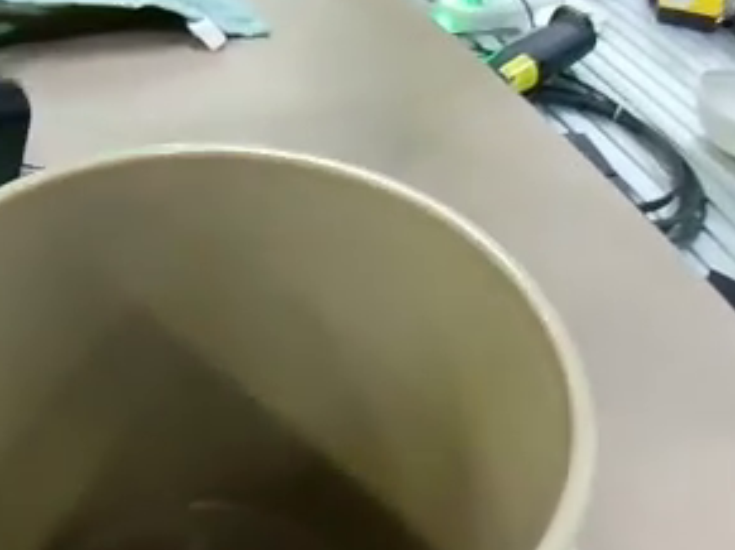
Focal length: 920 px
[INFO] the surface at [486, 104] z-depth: 49.3 cm.
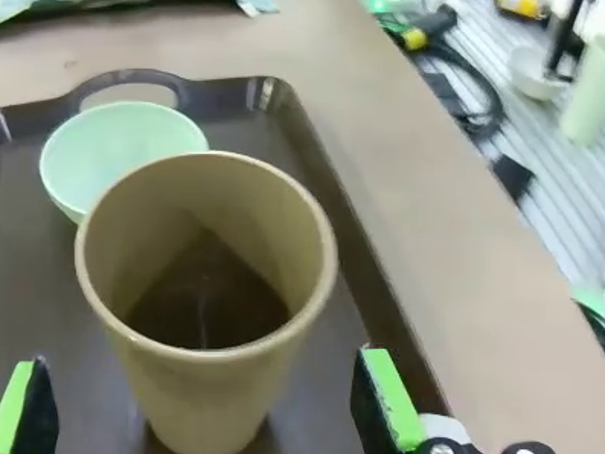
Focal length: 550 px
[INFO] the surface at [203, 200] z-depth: 22.3 cm.
